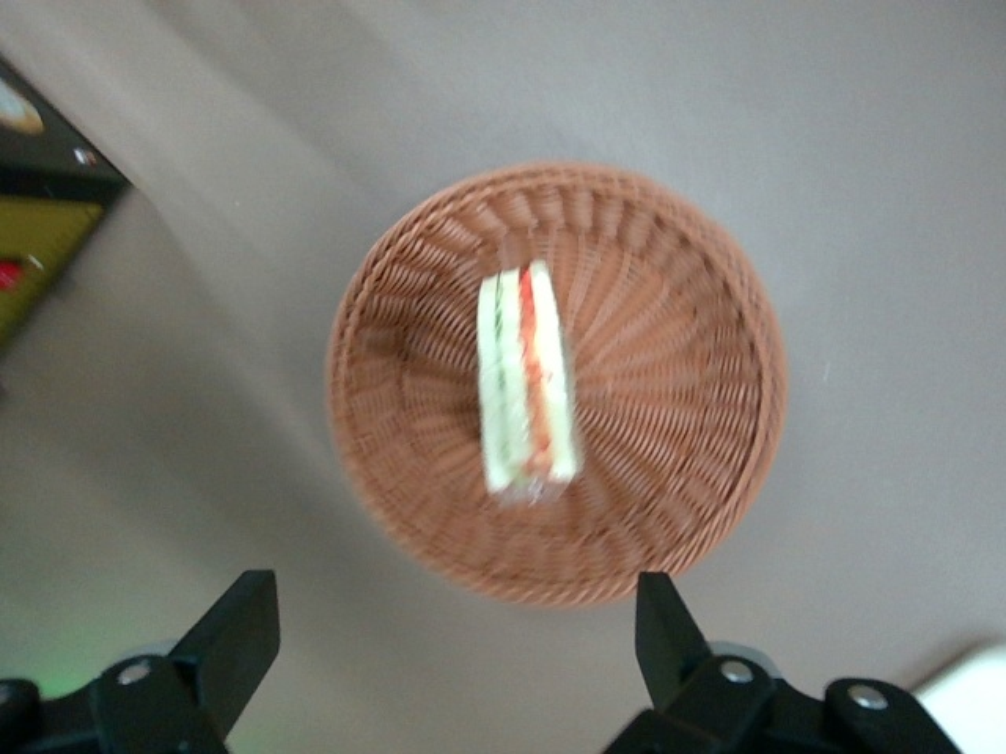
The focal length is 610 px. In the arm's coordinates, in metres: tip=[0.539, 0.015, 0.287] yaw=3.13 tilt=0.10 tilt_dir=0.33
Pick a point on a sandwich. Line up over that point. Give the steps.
Sandwich: pixel (525, 385)
Going straight down, the gripper lands at: (513, 416)
Gap right in the picture ≈ 0.006 m
Gap up in the picture ≈ 0.014 m
Picture right, in the arm's axes = (cos(yaw), sin(yaw)) = (cos(3.13), sin(3.13)) = (-1.000, 0.012)
Picture up, in the arm's axes = (-sin(yaw), cos(yaw)) = (-0.012, -1.000)
Move = gap right × picture right + gap up × picture up = 0.006 × (-1.000, 0.012) + 0.014 × (-0.012, -1.000) = (-0.006, -0.014) m
Goal = tip + move = (0.539, 0.015) + (-0.006, -0.014) = (0.533, 0.001) m
Distance to move = √((-0.006)² + (-0.014)²) = 0.015 m
Lined up already (within 0.02 m)? 0.015 < 0.02, so yes
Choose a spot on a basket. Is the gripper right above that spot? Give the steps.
Basket: pixel (684, 362)
Going straight down, the gripper lands at: (513, 416)
Gap right in the picture ≈ 0.110 m
Gap up in the picture ≈ 0.015 m
Picture right, in the arm's axes = (cos(yaw), sin(yaw)) = (cos(3.13), sin(3.13)) = (-1.000, 0.012)
Picture up, in the arm's axes = (-sin(yaw), cos(yaw)) = (-0.012, -1.000)
Move = gap right × picture right + gap up × picture up = 0.110 × (-1.000, 0.012) + 0.015 × (-0.012, -1.000) = (-0.110, -0.014) m
Goal = tip + move = (0.539, 0.015) + (-0.110, -0.014) = (0.429, 0.001) m
Distance to move = √((-0.110)² + (-0.014)²) = 0.111 m
Lined up (within 0.02 m)? 0.111 ≥ 0.02, so no
